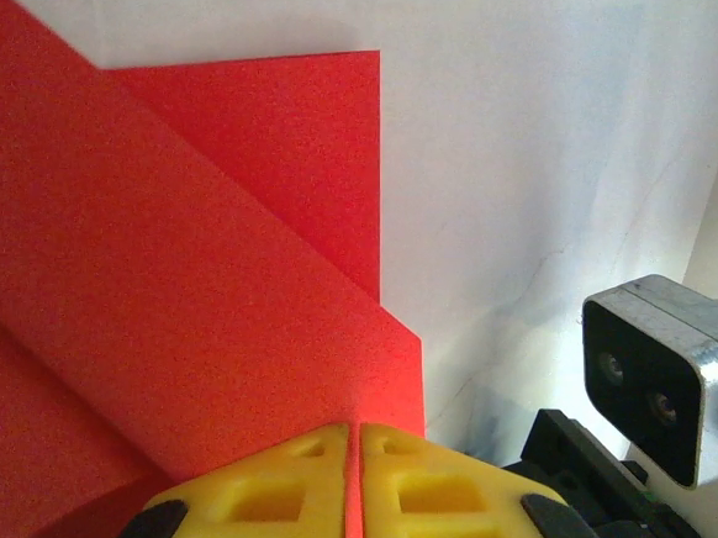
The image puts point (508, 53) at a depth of 124 mm.
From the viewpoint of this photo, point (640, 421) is 135 mm away.
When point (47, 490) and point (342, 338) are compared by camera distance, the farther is point (342, 338).
